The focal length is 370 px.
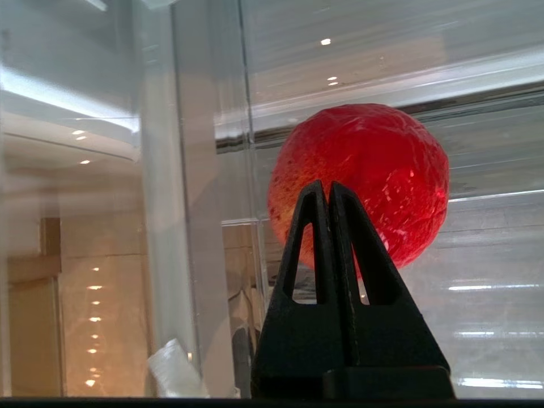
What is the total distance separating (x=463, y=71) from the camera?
0.21m

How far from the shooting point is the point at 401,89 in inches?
8.70

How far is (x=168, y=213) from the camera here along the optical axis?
0.19 metres

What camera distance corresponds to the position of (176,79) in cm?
19.9

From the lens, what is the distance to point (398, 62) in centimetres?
21.8

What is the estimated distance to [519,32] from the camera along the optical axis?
19.5 centimetres
